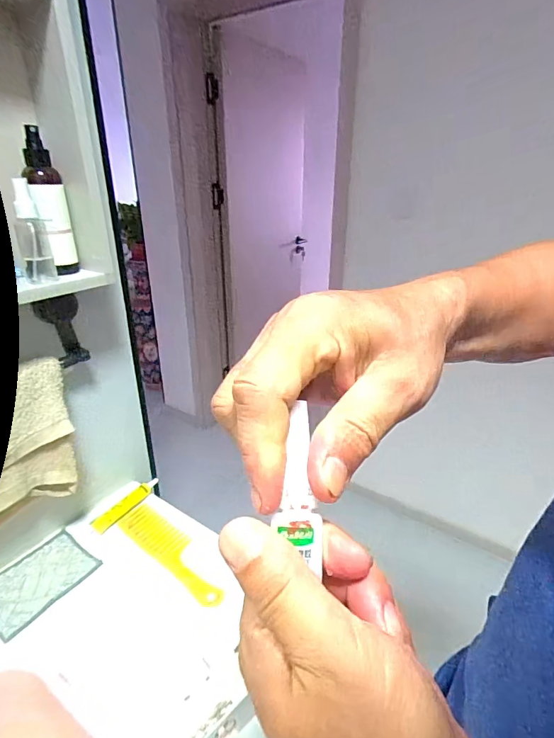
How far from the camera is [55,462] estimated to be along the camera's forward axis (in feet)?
1.901

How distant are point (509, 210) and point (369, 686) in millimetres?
440

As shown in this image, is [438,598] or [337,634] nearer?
[337,634]

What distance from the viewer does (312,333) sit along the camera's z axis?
173mm

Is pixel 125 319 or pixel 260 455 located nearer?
pixel 260 455

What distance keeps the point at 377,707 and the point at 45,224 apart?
555 mm

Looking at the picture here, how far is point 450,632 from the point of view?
47.86 inches

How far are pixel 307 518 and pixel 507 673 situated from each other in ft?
0.623

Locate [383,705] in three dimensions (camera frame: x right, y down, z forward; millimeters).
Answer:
(32, 102, 126)

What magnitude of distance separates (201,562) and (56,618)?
0.200m

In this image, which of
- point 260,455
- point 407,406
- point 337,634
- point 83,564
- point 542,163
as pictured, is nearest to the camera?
point 337,634

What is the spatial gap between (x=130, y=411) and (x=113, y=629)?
0.349 m

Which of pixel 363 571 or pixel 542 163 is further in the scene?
pixel 542 163

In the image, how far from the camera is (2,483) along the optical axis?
539 mm

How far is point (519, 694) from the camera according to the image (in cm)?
23.1

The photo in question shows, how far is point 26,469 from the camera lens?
55.9cm

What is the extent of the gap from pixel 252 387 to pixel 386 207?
0.355m

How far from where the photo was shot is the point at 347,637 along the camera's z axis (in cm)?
13.7

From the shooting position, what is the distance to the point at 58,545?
0.653 m

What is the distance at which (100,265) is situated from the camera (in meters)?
0.553

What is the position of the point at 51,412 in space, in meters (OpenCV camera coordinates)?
(-0.297, 0.057, 0.555)

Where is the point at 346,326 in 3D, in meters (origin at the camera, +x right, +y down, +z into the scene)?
(0.030, -0.018, 0.180)

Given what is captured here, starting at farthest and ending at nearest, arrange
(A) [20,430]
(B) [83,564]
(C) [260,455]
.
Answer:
1. (B) [83,564]
2. (A) [20,430]
3. (C) [260,455]
